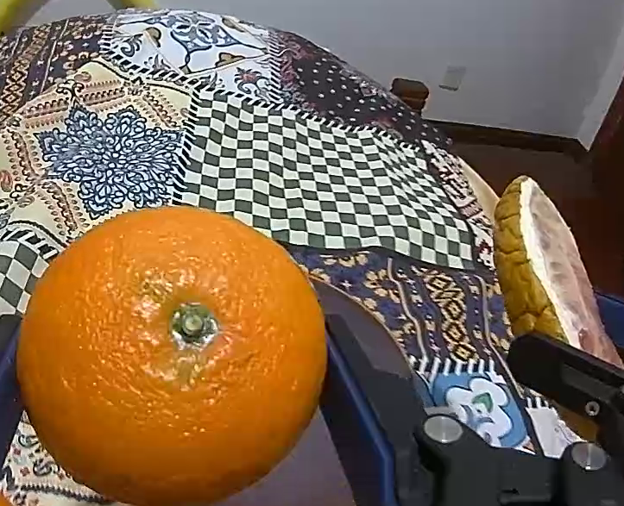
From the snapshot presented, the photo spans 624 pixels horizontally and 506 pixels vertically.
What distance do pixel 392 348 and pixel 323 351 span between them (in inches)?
8.97

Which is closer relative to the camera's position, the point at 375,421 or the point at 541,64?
the point at 375,421

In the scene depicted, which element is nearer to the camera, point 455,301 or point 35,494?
point 35,494

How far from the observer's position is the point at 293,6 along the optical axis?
141.9 centimetres

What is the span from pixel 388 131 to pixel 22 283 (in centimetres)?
44.1

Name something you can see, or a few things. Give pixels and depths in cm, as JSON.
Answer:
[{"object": "patchwork cloth", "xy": [312, 150], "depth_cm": 52.1}, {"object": "orange", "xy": [171, 359], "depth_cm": 8.5}]

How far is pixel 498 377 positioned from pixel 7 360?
33.2 centimetres

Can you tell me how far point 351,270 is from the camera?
40.3cm

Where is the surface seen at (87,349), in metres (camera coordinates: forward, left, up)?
(0.083, 0.037, -0.017)

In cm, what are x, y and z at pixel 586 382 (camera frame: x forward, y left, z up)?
(14.6, -8.7, -4.1)

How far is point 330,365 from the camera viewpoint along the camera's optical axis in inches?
4.14

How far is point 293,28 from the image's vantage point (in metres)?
1.47

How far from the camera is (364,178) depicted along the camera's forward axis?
50.6 centimetres

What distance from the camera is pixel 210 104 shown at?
1.643 feet

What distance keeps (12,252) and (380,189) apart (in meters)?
0.33

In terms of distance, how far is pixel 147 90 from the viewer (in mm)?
478

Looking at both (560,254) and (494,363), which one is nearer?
(560,254)

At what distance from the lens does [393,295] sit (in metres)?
0.39
